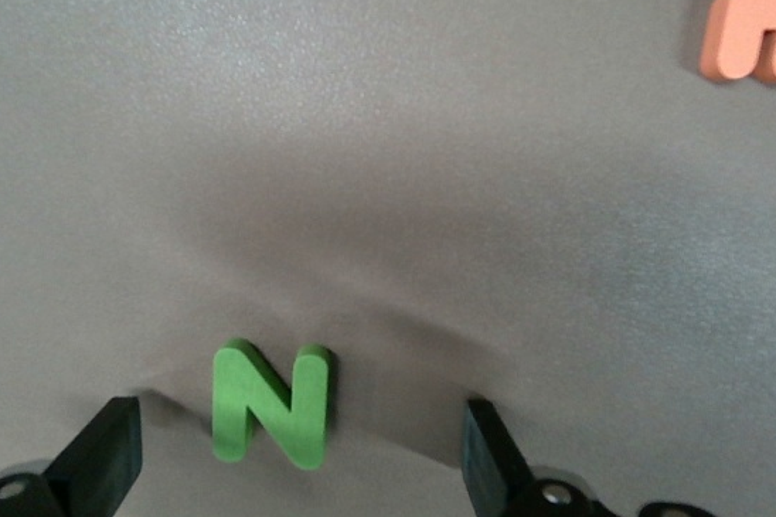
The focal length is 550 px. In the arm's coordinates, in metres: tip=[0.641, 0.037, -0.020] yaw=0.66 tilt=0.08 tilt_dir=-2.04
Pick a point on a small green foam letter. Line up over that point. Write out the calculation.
Small green foam letter: at (252, 394)
Spot straight below the gripper: (302, 427)
Error right in the image ≈ -0.009 m
Error up in the image ≈ 0.021 m
Image right, in the arm's axes = (cos(yaw), sin(yaw)) = (cos(0.66), sin(0.66)) = (0.790, 0.613)
Image up, in the arm's axes = (-sin(yaw), cos(yaw)) = (-0.613, 0.790)
Move = error right × image right + error up × image up = -0.009 × (0.790, 0.613) + 0.021 × (-0.613, 0.790) = (-0.020, 0.011) m
Target = tip + move = (0.641, 0.037) + (-0.020, 0.011) = (0.621, 0.048) m
Distance to move = √((-0.020)² + 0.011²) = 0.023 m
Lined up already (within 0.02 m)? 0.023 ≥ 0.02, so no
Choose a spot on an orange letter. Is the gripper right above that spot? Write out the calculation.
Orange letter: at (749, 12)
Spot straight below the gripper: (302, 427)
Error right in the image ≈ 0.104 m
Error up in the image ≈ 0.110 m
Image right, in the arm's axes = (cos(yaw), sin(yaw)) = (cos(0.66), sin(0.66)) = (0.790, 0.613)
Image up, in the arm's axes = (-sin(yaw), cos(yaw)) = (-0.613, 0.790)
Move = error right × image right + error up × image up = 0.104 × (0.790, 0.613) + 0.110 × (-0.613, 0.790) = (0.015, 0.151) m
Target = tip + move = (0.641, 0.037) + (0.015, 0.151) = (0.656, 0.188) m
Distance to move = √(0.015² + 0.151²) = 0.152 m
Lined up (within 0.02 m)? 0.152 ≥ 0.02, so no
